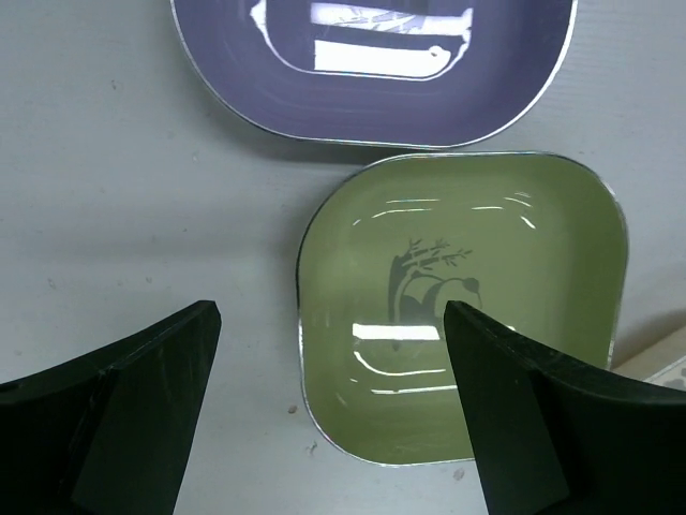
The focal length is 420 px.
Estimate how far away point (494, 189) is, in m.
0.198
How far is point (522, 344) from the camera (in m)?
0.099
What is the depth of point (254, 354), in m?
0.211
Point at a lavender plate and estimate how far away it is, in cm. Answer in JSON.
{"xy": [424, 74], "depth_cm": 18.2}
